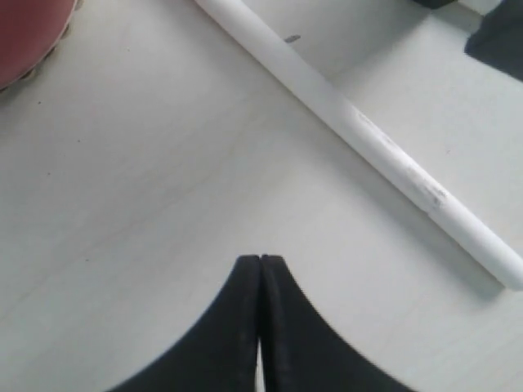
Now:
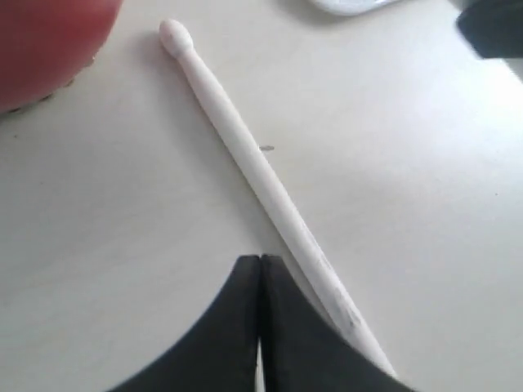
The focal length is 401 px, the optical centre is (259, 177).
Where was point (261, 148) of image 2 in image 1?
[286, 40]
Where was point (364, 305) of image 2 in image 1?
[445, 177]
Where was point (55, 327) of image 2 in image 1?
[135, 266]
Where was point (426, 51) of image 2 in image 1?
out of view
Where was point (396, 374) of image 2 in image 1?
[499, 241]
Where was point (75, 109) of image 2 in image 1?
[85, 55]
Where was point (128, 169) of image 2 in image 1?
[155, 101]
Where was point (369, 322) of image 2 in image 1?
[455, 193]
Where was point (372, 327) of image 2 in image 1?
[459, 199]
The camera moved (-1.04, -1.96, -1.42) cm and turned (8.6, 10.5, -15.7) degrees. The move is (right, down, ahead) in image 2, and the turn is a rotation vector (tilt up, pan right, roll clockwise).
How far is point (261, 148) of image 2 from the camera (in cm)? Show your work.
Match in image 1: (286, 40)
Lens distortion: small
Corrected for the turn = (286, 40) rotated by (-8.6, -10.5, 15.7) degrees = (240, 106)
Shift in y = 106 - 148 = -42 px
Pixels from centre = 106 - 177 = -71 px
Depth = (focal length × move down - pixels from centre × move ahead) / shift = (401 × (-1.96) - (-71) × (-1.42)) / (-42) = (-785.96 - 100.82) / (-42) = -886.78 / (-42) = 21.1 cm
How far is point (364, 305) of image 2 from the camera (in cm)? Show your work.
Match in image 1: (445, 177)
Lens distortion: small
Corrected for the turn = (445, 177) rotated by (-8.6, -10.5, 15.7) degrees = (351, 274)
Shift in y = 274 - 305 = -31 px
Pixels from centre = 274 - 177 = 97 px
Depth = (focal length × move down - pixels from centre × move ahead) / shift = (401 × (-1.96) - 97 × (-1.42)) / (-31) = (-785.96 - (-137.74)) / (-31) = -648.22 / (-31) = 20.9 cm
